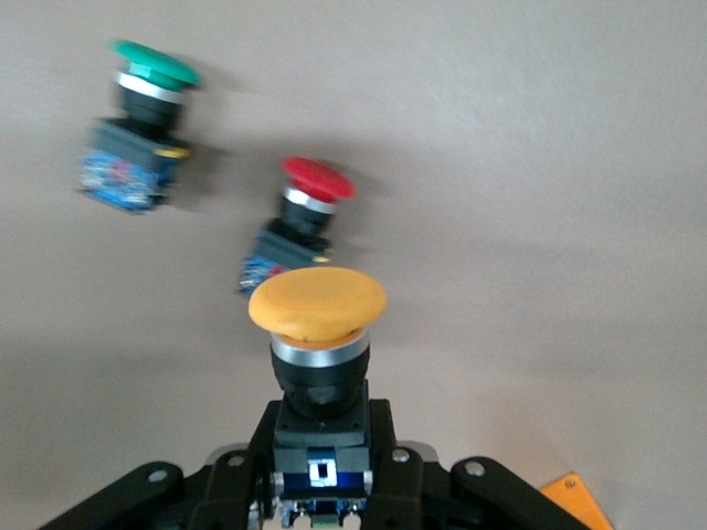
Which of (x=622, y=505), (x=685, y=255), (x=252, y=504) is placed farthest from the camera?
(x=622, y=505)

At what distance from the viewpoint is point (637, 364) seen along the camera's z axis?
0.267m

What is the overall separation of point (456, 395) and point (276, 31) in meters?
0.238

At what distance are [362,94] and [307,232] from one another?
0.079 metres

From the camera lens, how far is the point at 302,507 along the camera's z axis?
129 millimetres

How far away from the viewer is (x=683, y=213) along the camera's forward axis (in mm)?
238

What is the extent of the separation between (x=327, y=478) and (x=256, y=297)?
5.7cm

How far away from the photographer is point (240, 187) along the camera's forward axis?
24.1 centimetres

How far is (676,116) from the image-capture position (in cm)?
22.2

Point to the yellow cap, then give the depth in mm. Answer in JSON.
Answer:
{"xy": [317, 304], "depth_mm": 117}

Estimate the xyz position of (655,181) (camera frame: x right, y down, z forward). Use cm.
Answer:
(16.5, -4.7, 23.3)

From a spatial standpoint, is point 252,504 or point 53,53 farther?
point 53,53

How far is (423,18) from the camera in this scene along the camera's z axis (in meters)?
0.212

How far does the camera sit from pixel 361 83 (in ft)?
0.730

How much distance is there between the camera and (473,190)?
0.780ft

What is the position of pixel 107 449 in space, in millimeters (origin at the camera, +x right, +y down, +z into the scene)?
(-176, 130, 300)

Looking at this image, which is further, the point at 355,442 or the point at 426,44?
the point at 426,44

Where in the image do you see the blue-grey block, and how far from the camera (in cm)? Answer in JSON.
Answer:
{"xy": [319, 469], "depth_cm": 12.5}

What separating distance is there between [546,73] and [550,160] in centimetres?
4.5
